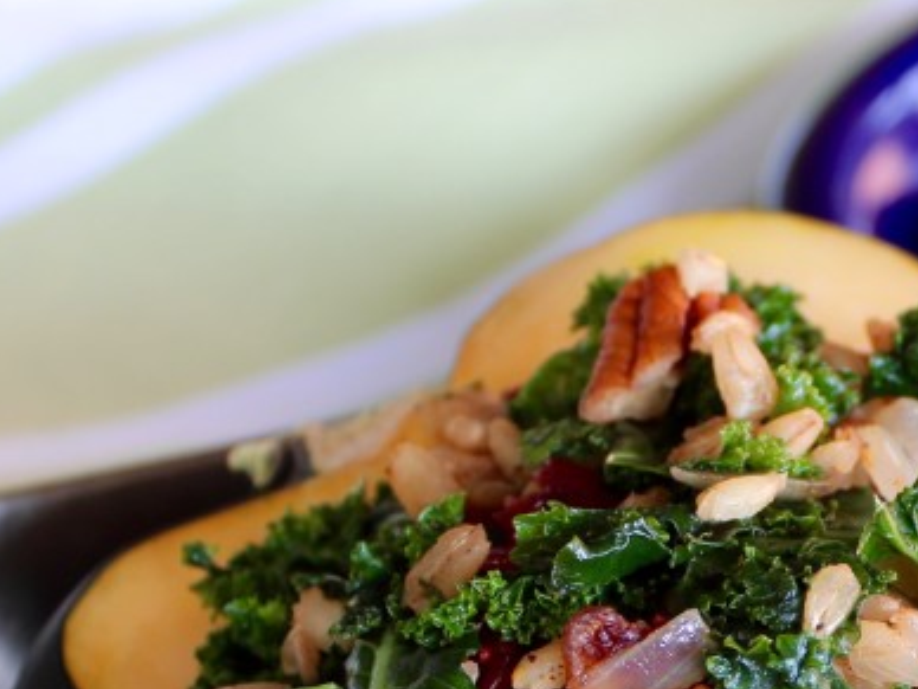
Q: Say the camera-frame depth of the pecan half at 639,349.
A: 313 mm
